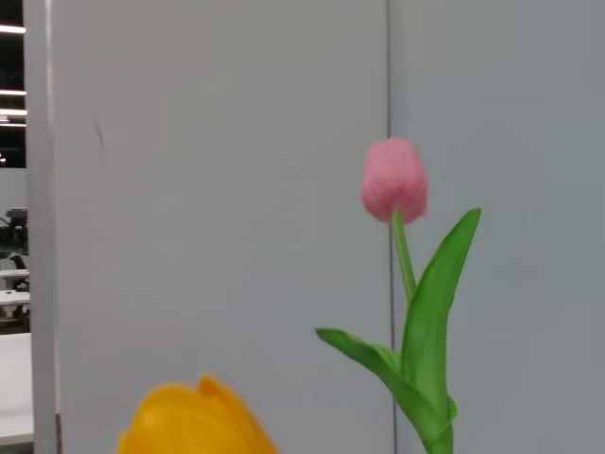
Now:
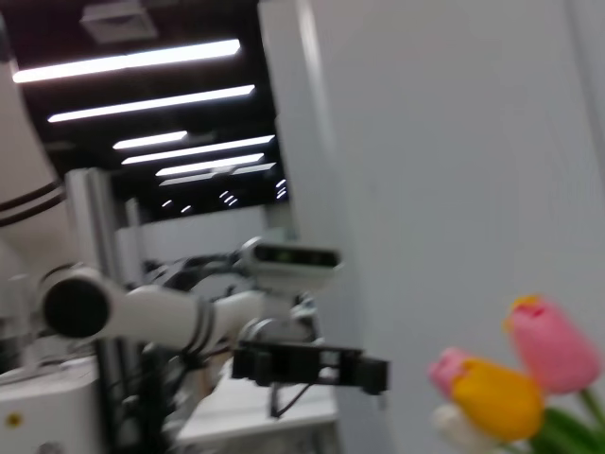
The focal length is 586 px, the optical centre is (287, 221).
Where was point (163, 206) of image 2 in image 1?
out of view
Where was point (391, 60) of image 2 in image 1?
out of view
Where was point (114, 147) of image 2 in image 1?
out of view
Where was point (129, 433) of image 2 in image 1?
out of view
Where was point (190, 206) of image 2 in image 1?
out of view
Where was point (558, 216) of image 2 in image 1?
[328, 213]
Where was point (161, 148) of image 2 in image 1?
out of view
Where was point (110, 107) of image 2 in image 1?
out of view
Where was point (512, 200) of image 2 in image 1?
[279, 186]
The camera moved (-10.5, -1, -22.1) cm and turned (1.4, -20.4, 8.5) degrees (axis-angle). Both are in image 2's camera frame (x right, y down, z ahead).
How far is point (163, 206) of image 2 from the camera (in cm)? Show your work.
Same point in image 1: out of view, so can't triangulate
Depth ~ 657.7 cm
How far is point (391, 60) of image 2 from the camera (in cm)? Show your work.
Same point in image 1: out of view, so can't triangulate
Depth ~ 85.3 cm
